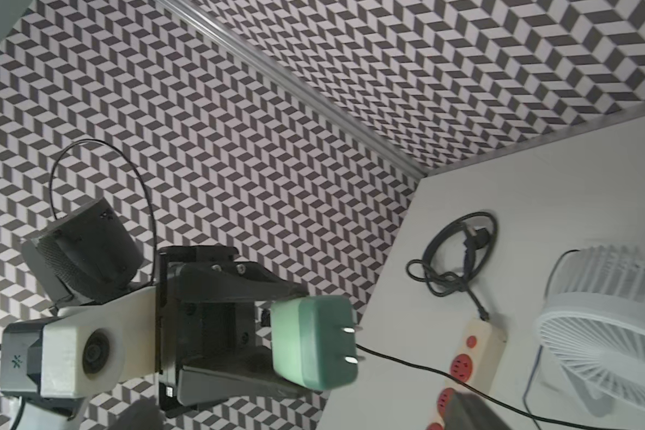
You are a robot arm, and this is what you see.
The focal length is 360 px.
(1) How far to go forward till I'm level with the mint-green plug adapter? Tell me briefly.
Solution: Still 7.0 cm.
(2) How big is the sideways gap from the hand to the mint-green plug adapter, and which way? Tell me briefly.
Solution: 1.4 cm right, roughly.
